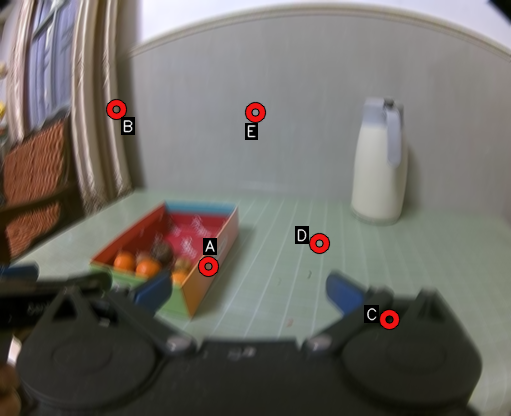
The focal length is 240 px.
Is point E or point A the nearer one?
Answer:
point A
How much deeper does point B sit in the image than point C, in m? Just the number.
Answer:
0.62
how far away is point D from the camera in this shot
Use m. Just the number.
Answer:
0.43
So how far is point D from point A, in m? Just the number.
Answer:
0.21
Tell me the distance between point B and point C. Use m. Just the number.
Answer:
0.92
